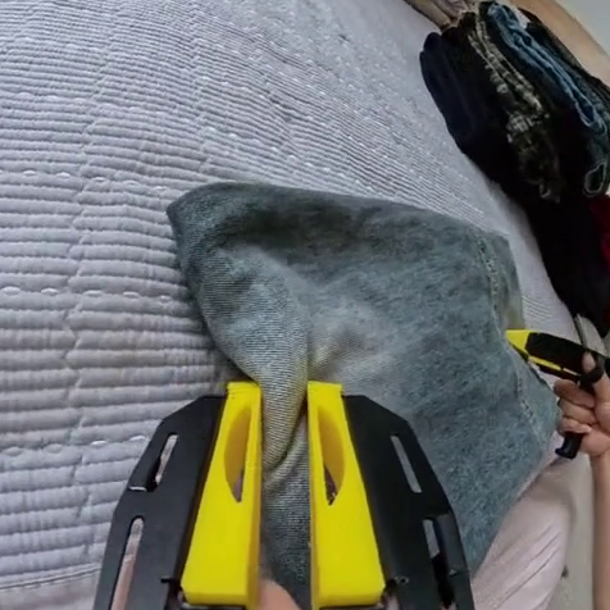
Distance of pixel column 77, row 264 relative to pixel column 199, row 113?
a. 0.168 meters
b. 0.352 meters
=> a
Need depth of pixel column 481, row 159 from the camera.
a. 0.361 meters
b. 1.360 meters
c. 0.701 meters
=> c
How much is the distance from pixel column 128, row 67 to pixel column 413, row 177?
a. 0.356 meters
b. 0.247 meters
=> a
